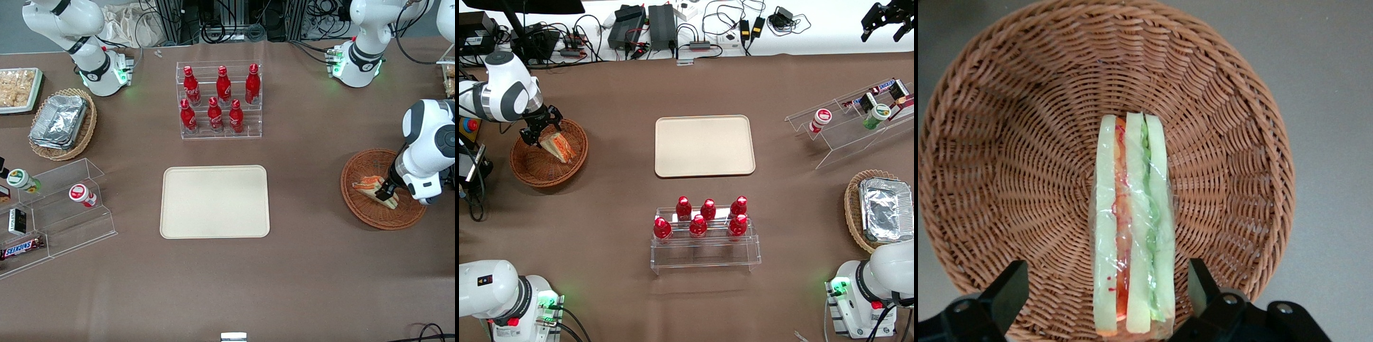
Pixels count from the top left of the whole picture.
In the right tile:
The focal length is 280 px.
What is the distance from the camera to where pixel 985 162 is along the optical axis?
0.830ft

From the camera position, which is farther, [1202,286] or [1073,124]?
[1073,124]

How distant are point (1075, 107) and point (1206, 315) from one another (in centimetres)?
19.9

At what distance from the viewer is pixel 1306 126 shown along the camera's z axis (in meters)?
0.245

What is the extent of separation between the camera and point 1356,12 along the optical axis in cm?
22.9

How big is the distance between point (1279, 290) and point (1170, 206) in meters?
0.167

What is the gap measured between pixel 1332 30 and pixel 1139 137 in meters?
0.188

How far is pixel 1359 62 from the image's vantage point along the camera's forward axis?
9.23 inches

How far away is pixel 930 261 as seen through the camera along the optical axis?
0.287 metres

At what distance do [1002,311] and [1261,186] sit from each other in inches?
7.21

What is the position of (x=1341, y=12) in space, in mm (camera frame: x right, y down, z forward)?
(161, -135, 229)

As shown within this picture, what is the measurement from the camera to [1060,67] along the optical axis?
232mm

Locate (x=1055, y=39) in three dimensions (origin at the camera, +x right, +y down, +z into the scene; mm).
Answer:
(-70, -103, 209)

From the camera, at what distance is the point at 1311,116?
243 mm

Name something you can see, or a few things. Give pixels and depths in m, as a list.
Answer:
- sandwich (1133, 231): 0.166 m
- basket (1004, 128): 0.249 m

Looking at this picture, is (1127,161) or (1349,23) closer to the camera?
(1127,161)

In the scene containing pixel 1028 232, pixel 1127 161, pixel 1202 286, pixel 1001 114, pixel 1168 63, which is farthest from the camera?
pixel 1028 232

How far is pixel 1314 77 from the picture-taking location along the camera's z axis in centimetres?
23.8
